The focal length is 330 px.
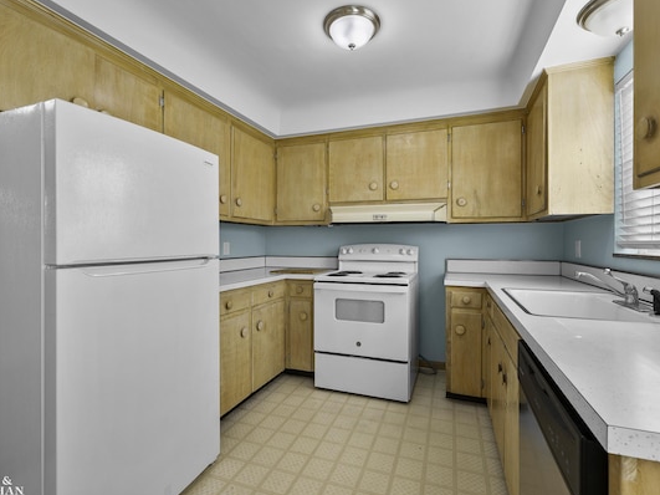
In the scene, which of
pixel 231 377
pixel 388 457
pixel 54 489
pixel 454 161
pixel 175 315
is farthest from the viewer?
pixel 454 161

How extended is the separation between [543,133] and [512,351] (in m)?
1.32

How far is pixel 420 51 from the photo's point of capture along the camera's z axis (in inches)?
81.0

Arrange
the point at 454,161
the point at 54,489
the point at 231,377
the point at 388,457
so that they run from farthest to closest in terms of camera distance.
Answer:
1. the point at 454,161
2. the point at 231,377
3. the point at 388,457
4. the point at 54,489

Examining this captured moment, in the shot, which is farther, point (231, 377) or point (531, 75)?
point (231, 377)

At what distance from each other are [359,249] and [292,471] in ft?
5.88

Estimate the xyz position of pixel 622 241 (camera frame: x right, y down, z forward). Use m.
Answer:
(1.53, -0.03, 1.67)

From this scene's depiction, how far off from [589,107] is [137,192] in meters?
2.23

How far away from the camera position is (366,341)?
2.44 meters

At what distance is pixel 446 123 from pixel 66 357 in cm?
264

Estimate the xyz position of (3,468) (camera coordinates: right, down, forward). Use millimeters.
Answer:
(-1056, 714, 1134)

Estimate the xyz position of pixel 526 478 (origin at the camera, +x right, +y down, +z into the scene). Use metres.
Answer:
(0.61, 0.72, 1.02)

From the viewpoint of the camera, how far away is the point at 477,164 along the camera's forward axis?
2.49m

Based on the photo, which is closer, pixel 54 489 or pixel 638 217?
pixel 54 489

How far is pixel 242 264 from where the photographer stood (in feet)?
10.2

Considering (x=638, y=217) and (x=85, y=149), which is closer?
(x=85, y=149)

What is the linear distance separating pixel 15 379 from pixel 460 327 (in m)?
2.27

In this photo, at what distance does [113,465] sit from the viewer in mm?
1188

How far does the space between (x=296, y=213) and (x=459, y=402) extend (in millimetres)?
2002

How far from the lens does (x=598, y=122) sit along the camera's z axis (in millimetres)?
1702

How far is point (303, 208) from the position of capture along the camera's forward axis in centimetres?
303

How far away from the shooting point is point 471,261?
2758 mm

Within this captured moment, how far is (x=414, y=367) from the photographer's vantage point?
2.64 m
